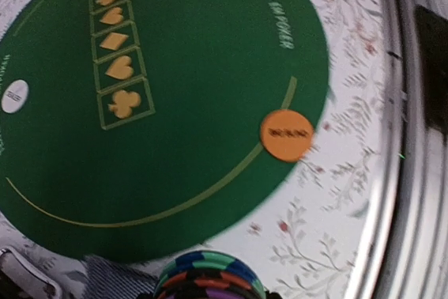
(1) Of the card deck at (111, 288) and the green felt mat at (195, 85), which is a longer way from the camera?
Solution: The green felt mat sits farther back.
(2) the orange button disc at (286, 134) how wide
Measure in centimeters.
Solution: I'd say 5 centimeters.
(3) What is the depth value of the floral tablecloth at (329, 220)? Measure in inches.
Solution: About 9 inches from the camera.
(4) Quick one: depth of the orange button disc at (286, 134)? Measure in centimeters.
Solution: Depth: 23 centimeters.
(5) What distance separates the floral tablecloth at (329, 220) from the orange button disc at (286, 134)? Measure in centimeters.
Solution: Roughly 9 centimeters in a straight line.
